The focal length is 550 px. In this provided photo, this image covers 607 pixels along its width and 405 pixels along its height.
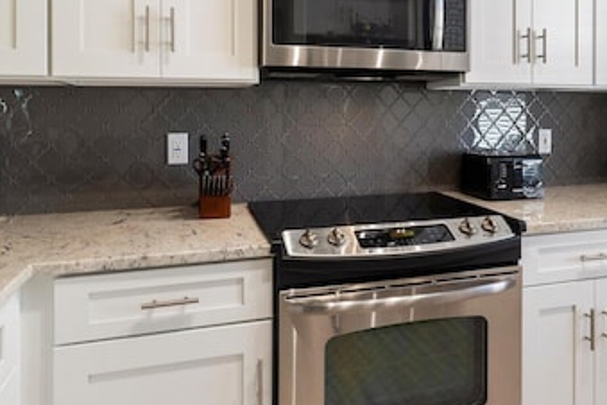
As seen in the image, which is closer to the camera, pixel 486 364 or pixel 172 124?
pixel 486 364

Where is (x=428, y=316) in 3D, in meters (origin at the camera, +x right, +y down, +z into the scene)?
(0.39, 0.34, 1.70)

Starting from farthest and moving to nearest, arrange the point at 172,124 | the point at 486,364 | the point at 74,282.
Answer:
the point at 172,124 → the point at 486,364 → the point at 74,282

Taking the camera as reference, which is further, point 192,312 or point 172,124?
point 172,124

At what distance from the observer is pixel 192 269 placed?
5.11 ft

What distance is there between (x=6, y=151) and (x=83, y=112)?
0.93 ft

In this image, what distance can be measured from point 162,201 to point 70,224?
1.18 ft

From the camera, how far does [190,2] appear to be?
1778mm

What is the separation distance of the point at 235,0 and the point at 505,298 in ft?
4.33

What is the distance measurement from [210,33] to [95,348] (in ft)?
3.26

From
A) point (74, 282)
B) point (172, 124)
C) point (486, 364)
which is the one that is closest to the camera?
point (74, 282)

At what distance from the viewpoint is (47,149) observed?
2066 millimetres

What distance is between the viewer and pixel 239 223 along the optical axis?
6.09ft

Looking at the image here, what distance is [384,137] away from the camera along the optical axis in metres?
2.34

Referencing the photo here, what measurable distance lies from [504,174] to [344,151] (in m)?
0.66

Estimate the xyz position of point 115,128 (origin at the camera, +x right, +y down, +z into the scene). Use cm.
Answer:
(-69, -28, 210)

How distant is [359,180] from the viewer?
233 cm

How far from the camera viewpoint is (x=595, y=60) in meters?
2.20

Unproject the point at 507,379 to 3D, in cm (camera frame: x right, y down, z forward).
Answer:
(67, 57, 181)

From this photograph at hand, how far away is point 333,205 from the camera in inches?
83.4

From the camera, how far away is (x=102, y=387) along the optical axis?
1548 mm

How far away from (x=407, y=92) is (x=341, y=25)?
24.1 inches
